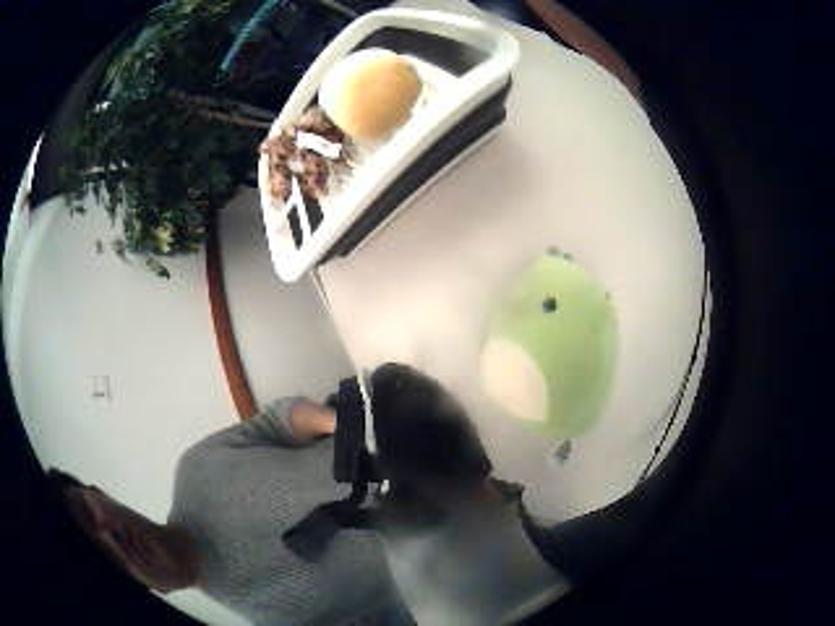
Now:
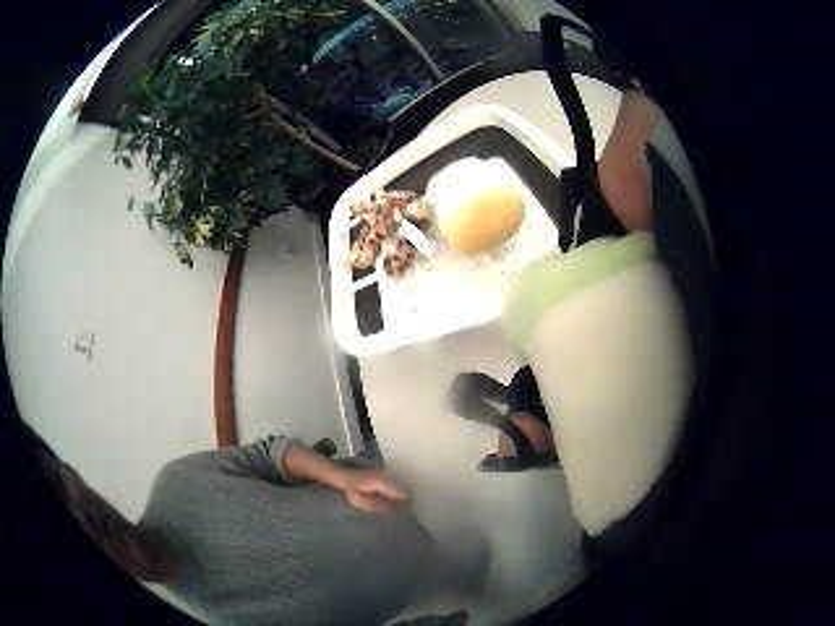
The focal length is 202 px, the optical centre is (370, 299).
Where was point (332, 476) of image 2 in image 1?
[329, 417]
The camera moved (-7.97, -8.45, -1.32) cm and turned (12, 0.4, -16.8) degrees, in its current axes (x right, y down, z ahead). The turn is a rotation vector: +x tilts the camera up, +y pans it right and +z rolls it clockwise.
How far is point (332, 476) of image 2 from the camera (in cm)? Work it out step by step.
Same point in image 1: (329, 417)
Lens distortion: too large to triangulate
Depth by eye ~ 31.0 cm
